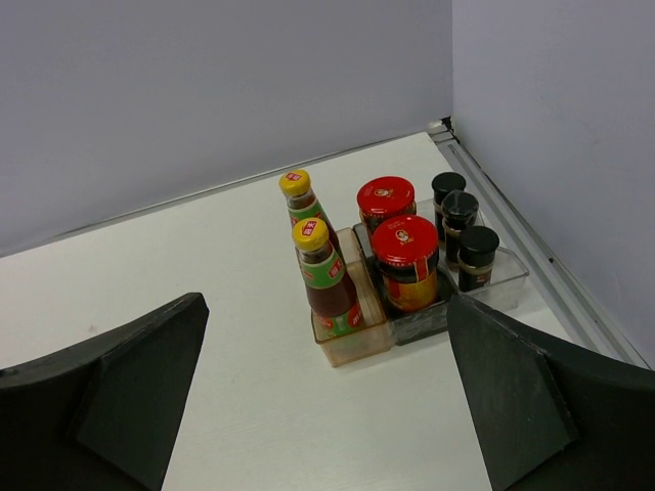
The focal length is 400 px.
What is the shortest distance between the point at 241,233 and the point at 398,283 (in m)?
0.35

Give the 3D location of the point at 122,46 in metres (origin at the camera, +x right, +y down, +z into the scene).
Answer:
(-0.310, -0.304, 0.614)

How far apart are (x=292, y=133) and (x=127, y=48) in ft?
0.99

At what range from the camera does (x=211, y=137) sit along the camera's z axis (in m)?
0.75

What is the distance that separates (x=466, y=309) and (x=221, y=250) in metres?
0.58

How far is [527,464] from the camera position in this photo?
0.290ft

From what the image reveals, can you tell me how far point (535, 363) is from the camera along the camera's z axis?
8.4cm

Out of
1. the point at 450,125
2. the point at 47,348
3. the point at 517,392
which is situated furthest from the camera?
the point at 450,125

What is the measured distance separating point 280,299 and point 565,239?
386 millimetres

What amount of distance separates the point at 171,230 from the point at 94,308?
0.595 feet

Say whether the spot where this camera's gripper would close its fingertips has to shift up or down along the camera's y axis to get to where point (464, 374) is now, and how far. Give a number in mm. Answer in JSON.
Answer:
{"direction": "down", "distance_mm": 22}

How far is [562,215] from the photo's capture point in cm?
51.1

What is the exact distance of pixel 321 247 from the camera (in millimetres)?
364

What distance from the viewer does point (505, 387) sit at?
0.10 m

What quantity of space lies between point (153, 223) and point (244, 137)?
0.779 ft

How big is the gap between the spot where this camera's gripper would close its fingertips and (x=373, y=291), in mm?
346

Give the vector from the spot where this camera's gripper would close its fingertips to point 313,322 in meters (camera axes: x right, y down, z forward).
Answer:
(-0.011, 0.066, 0.298)

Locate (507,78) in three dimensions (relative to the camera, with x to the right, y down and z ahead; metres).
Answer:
(0.251, -0.227, 0.547)

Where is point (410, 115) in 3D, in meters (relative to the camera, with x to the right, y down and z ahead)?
(0.168, -0.249, 0.777)

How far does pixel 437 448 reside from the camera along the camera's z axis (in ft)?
1.28

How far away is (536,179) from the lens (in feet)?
1.80

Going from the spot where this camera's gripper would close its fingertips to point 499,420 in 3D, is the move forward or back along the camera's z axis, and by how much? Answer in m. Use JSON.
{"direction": "back", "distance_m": 0.046}

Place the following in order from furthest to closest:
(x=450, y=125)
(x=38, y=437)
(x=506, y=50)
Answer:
(x=450, y=125)
(x=506, y=50)
(x=38, y=437)

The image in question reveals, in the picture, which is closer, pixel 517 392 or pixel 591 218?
pixel 517 392

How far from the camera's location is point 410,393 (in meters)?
0.43

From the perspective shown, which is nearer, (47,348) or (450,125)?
(47,348)
